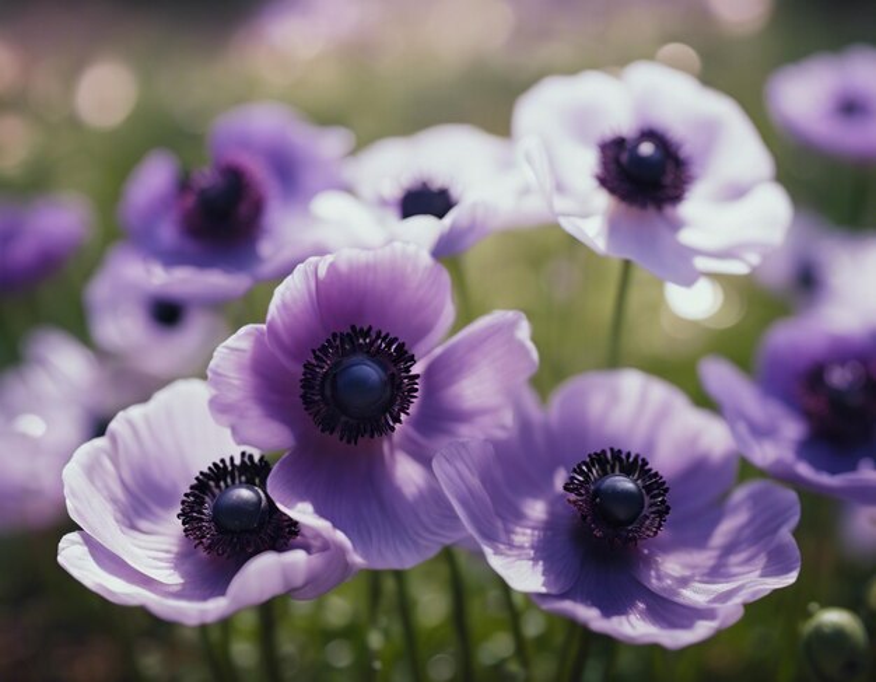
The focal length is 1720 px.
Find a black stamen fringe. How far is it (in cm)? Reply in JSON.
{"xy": [374, 352], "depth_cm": 34.9}
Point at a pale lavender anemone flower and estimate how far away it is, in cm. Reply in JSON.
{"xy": [624, 513], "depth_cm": 34.4}
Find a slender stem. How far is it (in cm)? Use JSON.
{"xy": [619, 314], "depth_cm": 40.1}
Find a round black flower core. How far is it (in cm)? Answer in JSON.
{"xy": [235, 510], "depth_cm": 33.4}
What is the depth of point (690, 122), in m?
0.424
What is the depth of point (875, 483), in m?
0.359
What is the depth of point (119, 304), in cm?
48.9
